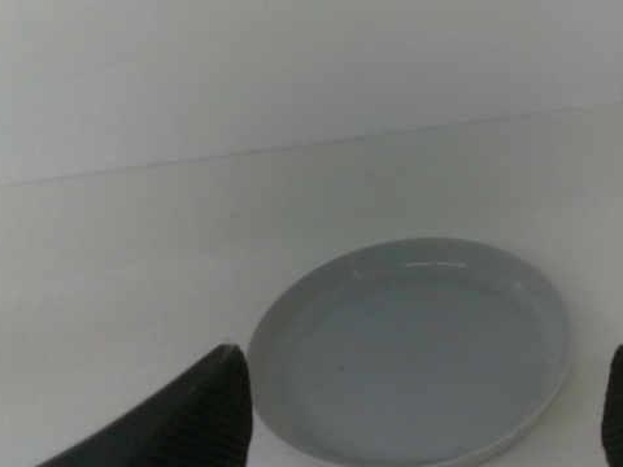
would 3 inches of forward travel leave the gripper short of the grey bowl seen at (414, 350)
Yes

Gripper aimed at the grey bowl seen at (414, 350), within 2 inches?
No

